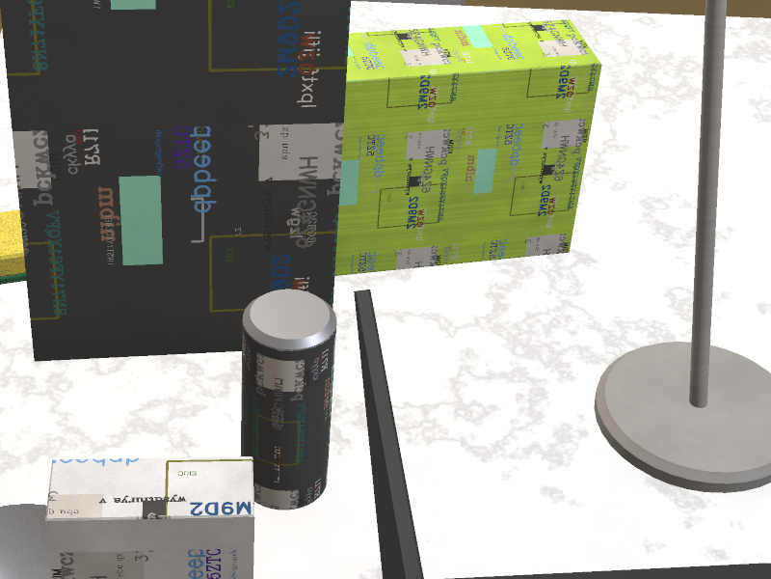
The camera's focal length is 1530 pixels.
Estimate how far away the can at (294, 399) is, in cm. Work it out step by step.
Real size ≈ 5.1 cm
Edge pixels: (242, 399), (331, 400)
Apparent size = √((331 - 242)² + (400 - 399)²) = 89 px
Distance from the camera = focal length · real size / apparent size = 1530 · 5.1 / 89 = 87.7 cm
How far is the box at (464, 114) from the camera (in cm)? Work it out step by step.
Real size ≈ 17.5 cm
Edge pixels: (459, 26), (474, 262)
Apparent size = √((474 - 459)² + (262 - 26)²) = 236 px
Distance from the camera = focal length · real size / apparent size = 1530 · 17.5 / 236 = 113.5 cm
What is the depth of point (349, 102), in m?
1.023
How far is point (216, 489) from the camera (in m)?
0.676
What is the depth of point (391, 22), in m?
1.424
